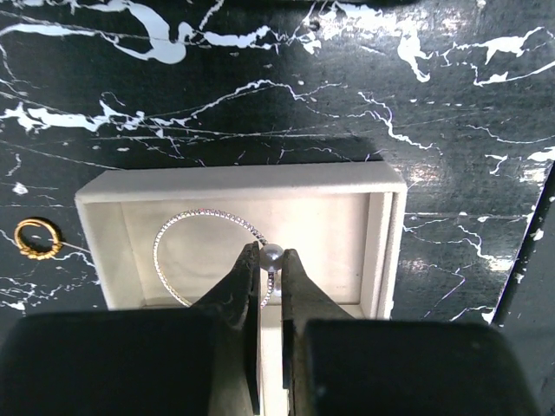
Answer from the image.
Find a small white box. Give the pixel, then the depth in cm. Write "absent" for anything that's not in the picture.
(388, 227), 14.6 centimetres
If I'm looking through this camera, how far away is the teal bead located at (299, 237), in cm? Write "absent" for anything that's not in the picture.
absent
